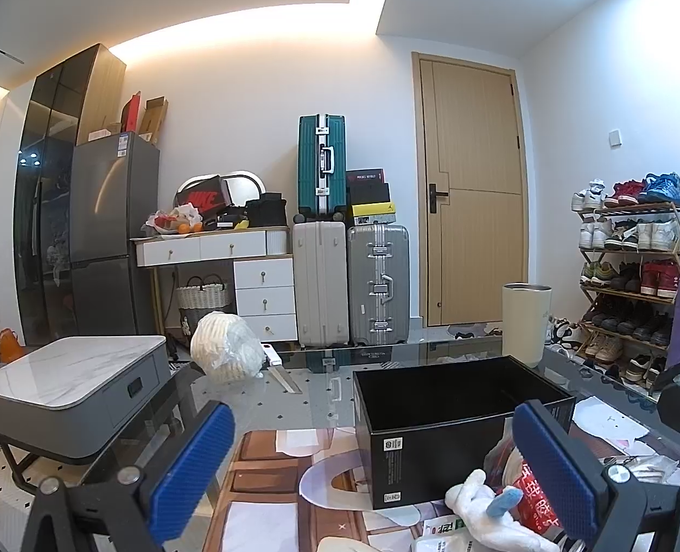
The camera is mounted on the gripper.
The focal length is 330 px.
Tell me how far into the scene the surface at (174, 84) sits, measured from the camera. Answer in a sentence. The surface at (174, 84) sits about 81.2 in away.
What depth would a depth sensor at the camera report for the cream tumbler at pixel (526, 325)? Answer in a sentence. I'd estimate 17.4 in.
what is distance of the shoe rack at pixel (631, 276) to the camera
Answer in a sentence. I'd say 45.8 in.
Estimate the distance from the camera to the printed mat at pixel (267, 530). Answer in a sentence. The depth is 7.2 in.
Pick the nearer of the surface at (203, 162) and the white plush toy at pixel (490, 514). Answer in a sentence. The nearer one is the white plush toy at pixel (490, 514).
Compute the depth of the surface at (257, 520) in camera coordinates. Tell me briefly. Roughly 7.6 in from the viewpoint.
